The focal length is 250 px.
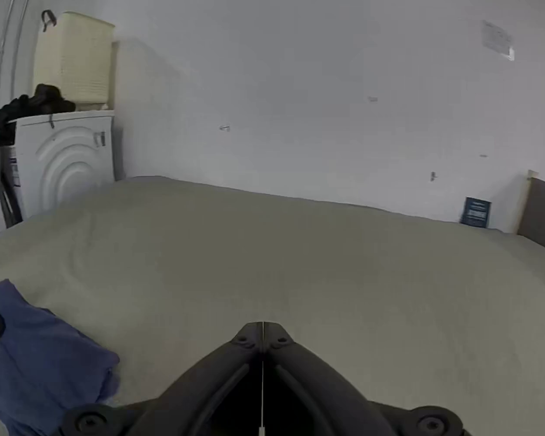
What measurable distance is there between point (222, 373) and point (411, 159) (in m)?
1.146

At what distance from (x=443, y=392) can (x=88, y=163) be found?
54.40 inches

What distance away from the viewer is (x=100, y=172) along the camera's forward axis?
1016 millimetres

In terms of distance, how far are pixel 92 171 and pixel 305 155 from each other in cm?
100.6

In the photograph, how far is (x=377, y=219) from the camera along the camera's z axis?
883 mm

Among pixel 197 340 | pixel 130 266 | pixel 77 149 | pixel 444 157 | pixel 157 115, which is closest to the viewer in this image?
pixel 197 340

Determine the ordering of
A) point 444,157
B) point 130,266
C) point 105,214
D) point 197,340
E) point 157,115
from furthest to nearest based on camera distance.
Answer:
point 157,115
point 444,157
point 105,214
point 130,266
point 197,340

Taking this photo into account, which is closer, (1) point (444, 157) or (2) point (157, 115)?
(1) point (444, 157)

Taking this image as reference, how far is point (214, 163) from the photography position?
114.2 cm

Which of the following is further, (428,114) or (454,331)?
(428,114)

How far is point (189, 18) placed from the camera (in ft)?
2.988

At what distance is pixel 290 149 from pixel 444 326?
89.5 centimetres

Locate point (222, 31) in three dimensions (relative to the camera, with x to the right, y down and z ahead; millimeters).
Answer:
(-227, -862, 921)

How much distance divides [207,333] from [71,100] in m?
1.170

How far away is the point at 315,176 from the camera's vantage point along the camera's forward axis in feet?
3.537

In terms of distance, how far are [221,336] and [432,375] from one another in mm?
315

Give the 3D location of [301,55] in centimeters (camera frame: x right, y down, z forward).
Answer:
(12.9, -69.8, 91.0)

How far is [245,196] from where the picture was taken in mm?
992

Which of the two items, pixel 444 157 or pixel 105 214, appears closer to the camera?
pixel 105 214

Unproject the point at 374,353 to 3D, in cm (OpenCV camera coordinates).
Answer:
(14.9, 19.7, 30.7)

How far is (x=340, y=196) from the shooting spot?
3.563 ft

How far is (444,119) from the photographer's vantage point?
87.7cm

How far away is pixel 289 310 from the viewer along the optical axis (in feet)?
1.270
